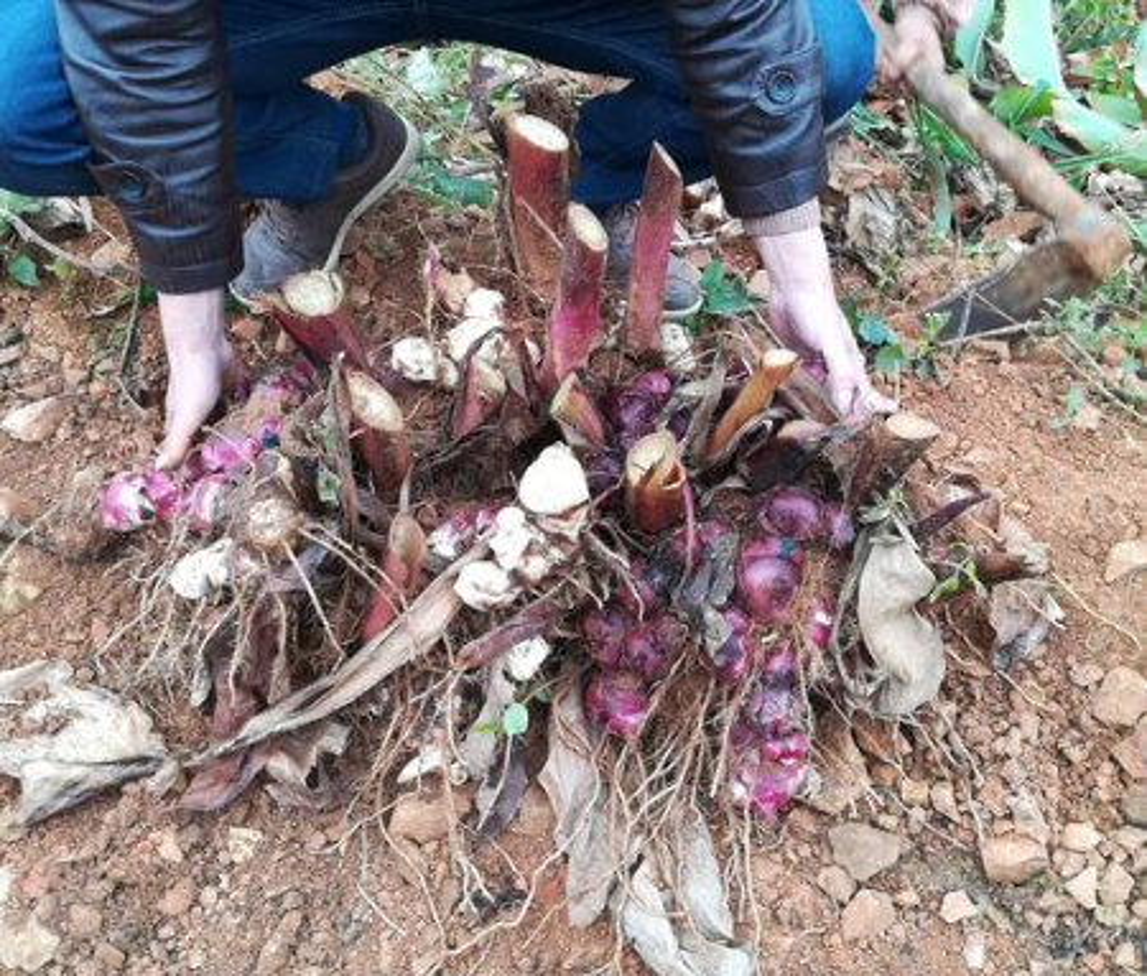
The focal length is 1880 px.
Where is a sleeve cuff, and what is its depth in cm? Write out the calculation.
Pixel: (783, 220)
Edges: (745, 230), (819, 212)
Size in the image = √((819 - 745)² + (230 - 212)²) = 76 px
True size ≈ 6.6 cm
Distance from the camera = focal length · true size / size in the image = 1880 · 6.6 / 76 = 163.3 cm
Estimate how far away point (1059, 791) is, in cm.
164.1
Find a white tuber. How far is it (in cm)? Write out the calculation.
Pixel: (556, 490)
Edges: (549, 447), (562, 533)
Size in the image = √((562 - 549)² + (533 - 447)²) = 87 px
True size ≈ 7.1 cm
Distance from the camera = focal length · true size / size in the image = 1880 · 7.1 / 87 = 153.4 cm
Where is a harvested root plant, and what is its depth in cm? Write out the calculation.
Pixel: (554, 569)
Edges: (103, 516), (1036, 569)
Size in the image = √((1036 - 103)² + (569 - 516)²) = 935 px
True size ≈ 79.9 cm
Distance from the camera = focal length · true size / size in the image = 1880 · 79.9 / 935 = 160.7 cm
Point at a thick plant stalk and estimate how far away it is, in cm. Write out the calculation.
Pixel: (651, 253)
Edges: (638, 352), (663, 149)
Size in the image = √((663 - 638)² + (352 - 149)²) = 205 px
True size ≈ 17.8 cm
Distance from the camera = focal length · true size / size in the image = 1880 · 17.8 / 205 = 163.2 cm
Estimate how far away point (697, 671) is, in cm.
161.5
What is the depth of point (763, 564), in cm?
158.0
